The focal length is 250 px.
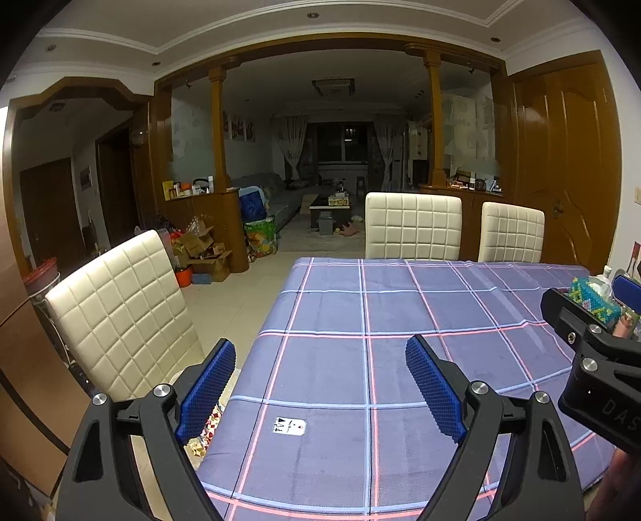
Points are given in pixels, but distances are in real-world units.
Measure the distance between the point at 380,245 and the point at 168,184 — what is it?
2467 mm

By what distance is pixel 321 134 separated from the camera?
16.044ft

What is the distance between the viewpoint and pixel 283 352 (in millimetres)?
433

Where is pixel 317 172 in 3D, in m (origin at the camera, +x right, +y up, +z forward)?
(-0.081, 2.222, 5.184)

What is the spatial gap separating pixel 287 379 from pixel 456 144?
2683mm

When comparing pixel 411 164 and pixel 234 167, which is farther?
pixel 411 164

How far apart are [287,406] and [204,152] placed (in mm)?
2948

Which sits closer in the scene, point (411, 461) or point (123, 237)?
point (411, 461)

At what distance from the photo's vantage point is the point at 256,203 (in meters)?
2.816

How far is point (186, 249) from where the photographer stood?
7.160 feet

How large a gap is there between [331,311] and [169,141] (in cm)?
285.3

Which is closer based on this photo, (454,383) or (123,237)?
(454,383)

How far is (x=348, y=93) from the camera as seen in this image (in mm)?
3617

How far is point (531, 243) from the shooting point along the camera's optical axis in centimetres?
81.6

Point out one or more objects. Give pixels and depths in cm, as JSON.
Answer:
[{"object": "blue plaid cloth", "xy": [401, 320], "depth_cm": 50.1}]

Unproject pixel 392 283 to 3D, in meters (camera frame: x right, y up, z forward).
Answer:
(0.195, -0.029, 0.651)

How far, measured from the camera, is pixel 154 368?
0.527 meters

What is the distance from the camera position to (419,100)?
3681 mm
